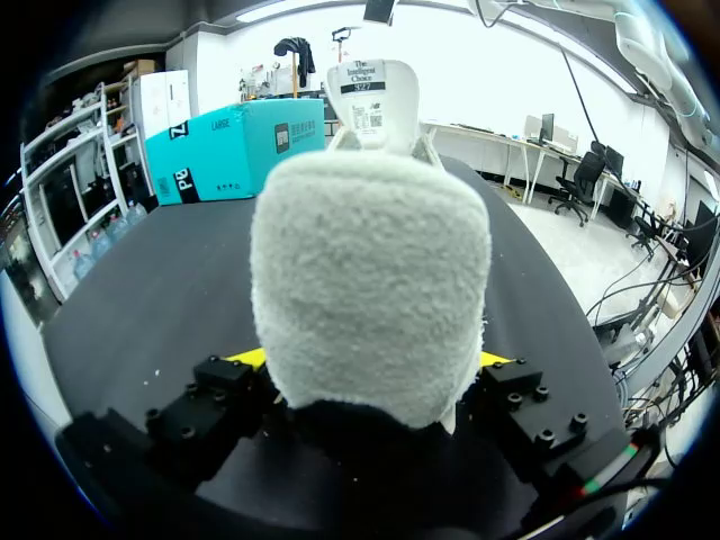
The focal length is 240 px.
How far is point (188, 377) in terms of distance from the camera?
0.11 metres

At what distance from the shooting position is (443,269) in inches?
1.84

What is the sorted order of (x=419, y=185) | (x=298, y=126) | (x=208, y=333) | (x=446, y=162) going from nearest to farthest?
(x=419, y=185) → (x=208, y=333) → (x=298, y=126) → (x=446, y=162)

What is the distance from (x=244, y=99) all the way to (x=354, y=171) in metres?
3.83

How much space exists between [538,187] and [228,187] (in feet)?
12.25

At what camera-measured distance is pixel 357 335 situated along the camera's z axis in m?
0.05

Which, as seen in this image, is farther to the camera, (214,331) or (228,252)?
(228,252)

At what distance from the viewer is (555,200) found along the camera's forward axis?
98.22 inches

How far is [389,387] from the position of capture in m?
0.06

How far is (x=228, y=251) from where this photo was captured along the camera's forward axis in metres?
0.22

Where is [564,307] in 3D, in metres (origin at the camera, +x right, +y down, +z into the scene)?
(0.181, 0.039, 0.157)

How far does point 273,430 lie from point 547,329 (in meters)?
0.20

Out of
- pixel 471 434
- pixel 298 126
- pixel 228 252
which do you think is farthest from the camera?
pixel 298 126

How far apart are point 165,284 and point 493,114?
339.6cm

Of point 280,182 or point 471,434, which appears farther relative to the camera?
point 471,434

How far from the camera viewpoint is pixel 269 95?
235.7cm

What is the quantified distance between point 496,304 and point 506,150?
3.38m

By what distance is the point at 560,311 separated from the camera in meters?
0.15

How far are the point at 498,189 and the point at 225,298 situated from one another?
10.526ft

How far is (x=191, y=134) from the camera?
0.27 metres

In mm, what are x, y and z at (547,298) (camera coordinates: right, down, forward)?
(164, 31, 166)

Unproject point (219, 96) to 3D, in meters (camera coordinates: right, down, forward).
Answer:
(-2.072, -2.400, 2.247)
